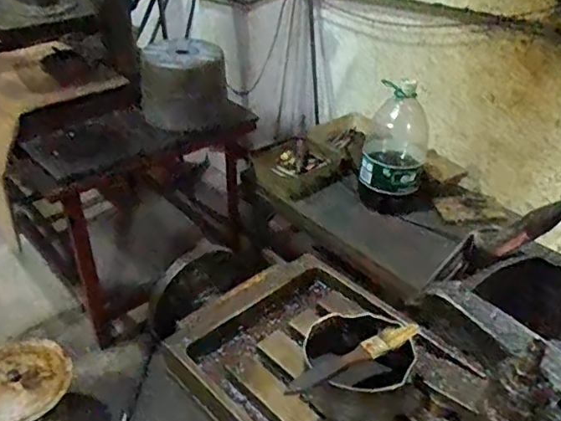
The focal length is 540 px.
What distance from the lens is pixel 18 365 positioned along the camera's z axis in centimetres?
131.2

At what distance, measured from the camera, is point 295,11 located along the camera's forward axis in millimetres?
2081

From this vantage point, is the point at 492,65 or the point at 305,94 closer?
the point at 492,65

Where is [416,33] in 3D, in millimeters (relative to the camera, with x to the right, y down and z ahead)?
(454, -593, 1815)

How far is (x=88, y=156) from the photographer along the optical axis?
1.396 meters

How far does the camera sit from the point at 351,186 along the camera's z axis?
5.470ft

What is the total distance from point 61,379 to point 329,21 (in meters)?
1.535

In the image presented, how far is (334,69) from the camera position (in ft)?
7.173

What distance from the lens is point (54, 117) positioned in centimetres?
157.2

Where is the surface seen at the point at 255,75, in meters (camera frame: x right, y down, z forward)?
(-0.100, -0.544, 2.185)

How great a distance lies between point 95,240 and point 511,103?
5.036 ft

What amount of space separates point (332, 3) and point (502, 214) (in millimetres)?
1014

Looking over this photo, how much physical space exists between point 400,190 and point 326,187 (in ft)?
0.774

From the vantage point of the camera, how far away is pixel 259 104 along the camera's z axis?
226.3 centimetres

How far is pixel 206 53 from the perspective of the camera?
4.896 feet

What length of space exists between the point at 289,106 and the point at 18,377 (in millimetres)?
1471

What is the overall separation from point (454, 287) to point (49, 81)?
1.381 meters

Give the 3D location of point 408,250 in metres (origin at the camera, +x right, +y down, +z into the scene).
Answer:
(0.388, 0.122, 1.643)

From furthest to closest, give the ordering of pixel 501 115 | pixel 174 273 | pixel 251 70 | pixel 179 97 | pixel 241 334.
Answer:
pixel 251 70 → pixel 174 273 → pixel 501 115 → pixel 179 97 → pixel 241 334

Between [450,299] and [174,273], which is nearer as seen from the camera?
[450,299]

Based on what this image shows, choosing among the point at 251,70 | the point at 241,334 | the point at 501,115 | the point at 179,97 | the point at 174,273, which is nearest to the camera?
the point at 241,334

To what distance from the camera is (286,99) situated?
2.281 metres

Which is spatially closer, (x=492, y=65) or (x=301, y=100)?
(x=492, y=65)
